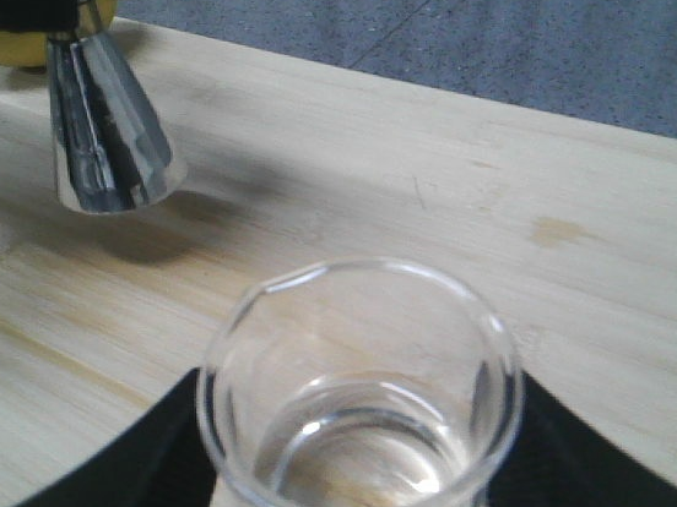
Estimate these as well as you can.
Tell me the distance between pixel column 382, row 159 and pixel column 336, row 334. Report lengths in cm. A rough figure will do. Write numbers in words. thirteen centimetres
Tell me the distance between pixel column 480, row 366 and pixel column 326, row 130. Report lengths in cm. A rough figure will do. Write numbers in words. sixteen centimetres
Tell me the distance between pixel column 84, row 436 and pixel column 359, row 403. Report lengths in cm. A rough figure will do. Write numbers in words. seven centimetres
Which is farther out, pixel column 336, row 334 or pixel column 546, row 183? pixel column 546, row 183
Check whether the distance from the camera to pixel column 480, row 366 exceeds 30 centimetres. no
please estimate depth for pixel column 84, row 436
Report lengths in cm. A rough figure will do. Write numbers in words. fifteen centimetres
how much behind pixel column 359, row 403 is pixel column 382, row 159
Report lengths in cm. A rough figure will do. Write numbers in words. eleven centimetres
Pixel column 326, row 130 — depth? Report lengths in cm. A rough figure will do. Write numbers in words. twenty-six centimetres
